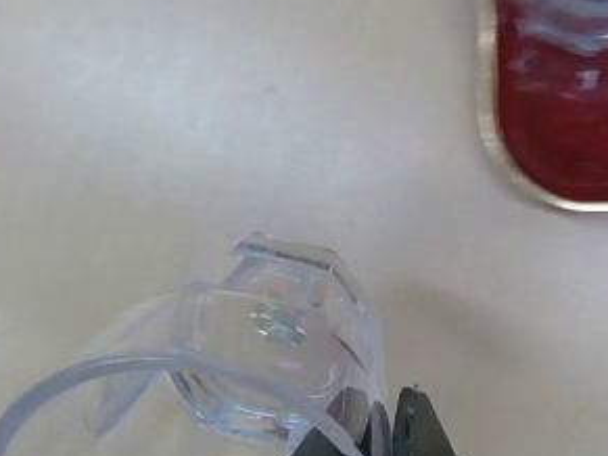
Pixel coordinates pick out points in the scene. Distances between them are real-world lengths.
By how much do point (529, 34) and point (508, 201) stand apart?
50 mm

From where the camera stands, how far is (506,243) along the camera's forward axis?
25.0 centimetres

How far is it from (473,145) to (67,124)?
0.134 metres

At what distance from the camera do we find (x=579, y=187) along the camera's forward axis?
23.8cm

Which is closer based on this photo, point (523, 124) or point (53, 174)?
point (523, 124)

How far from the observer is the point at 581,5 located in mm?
237

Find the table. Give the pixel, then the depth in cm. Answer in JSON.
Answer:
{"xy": [53, 51], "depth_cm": 29.1}

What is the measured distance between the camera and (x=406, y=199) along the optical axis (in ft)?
0.850

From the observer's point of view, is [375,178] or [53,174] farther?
[53,174]

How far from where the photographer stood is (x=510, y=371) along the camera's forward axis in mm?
249

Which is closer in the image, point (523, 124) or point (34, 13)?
point (523, 124)

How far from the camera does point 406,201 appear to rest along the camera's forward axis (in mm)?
259

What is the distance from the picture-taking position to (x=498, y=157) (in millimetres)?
251

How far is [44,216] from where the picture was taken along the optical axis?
0.290m

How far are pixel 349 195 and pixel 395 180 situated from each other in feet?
0.050

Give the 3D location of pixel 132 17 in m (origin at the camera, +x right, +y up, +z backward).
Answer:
(-0.055, 0.068, -0.285)

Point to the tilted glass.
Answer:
[262, 354]

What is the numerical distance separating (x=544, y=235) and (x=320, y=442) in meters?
0.153

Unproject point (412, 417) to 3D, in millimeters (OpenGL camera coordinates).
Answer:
(17, -29, -126)
